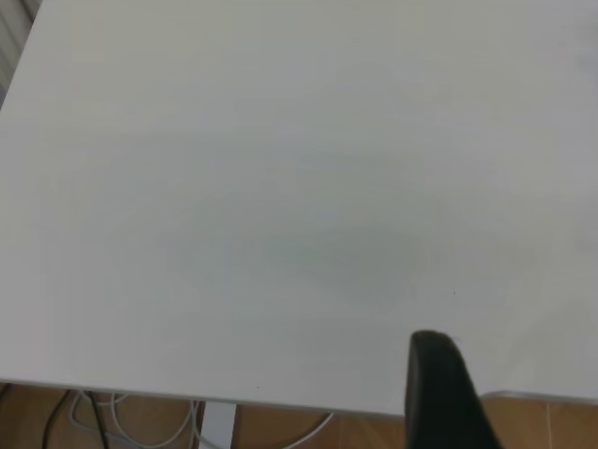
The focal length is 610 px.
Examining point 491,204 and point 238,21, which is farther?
point 238,21

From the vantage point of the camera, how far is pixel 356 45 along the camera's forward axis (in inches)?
23.21

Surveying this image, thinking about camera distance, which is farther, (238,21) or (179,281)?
(238,21)

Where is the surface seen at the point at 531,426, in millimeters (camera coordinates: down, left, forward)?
(419, -481, 1272)

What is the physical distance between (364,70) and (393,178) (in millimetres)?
120

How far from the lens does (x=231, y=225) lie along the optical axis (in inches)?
19.73

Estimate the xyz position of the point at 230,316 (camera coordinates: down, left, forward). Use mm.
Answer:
(70, 52, 464)

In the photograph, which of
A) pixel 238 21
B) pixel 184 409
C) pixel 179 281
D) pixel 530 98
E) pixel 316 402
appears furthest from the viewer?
pixel 184 409

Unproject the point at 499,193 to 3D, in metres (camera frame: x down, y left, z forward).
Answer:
(-0.025, -0.167, 0.512)

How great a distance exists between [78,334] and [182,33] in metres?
0.305

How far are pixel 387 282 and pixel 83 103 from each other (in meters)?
0.317

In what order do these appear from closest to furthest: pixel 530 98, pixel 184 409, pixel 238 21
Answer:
pixel 530 98
pixel 238 21
pixel 184 409

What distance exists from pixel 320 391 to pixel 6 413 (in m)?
1.076

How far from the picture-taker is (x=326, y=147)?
0.536 meters

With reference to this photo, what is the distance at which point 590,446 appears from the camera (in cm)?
125.2

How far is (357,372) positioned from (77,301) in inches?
8.59

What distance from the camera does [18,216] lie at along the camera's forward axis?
1.664 ft

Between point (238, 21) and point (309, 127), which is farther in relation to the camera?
point (238, 21)

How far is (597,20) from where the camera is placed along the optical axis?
0.598 meters

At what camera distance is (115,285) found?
1.567 ft

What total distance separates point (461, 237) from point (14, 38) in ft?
1.681

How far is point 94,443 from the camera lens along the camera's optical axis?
4.081 ft

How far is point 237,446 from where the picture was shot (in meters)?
1.239
